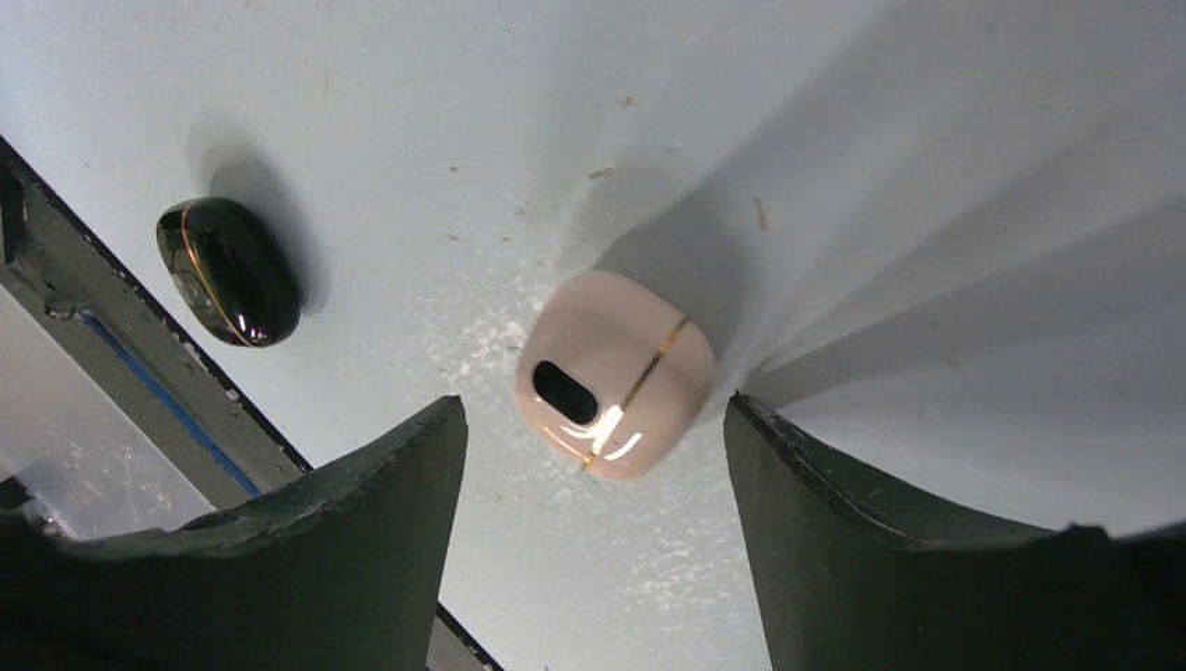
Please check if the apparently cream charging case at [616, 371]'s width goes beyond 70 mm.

no

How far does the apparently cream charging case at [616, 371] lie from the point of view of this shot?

I'd say 13.0 cm.

